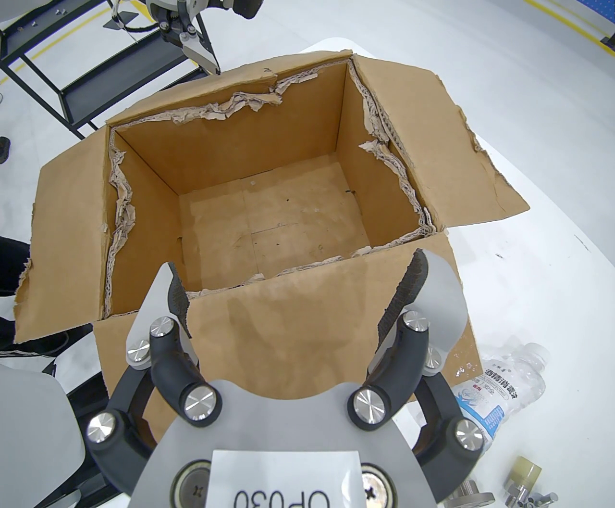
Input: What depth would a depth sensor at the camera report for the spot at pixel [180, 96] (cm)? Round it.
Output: 27
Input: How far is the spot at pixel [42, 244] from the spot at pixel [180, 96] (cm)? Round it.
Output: 22
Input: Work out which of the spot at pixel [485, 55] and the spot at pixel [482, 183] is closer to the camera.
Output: spot at pixel [482, 183]
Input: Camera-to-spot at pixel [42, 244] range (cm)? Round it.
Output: 24
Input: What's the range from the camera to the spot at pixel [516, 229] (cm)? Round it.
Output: 34
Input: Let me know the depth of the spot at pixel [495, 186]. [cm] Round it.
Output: 22
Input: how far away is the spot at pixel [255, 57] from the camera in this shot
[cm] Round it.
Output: 143
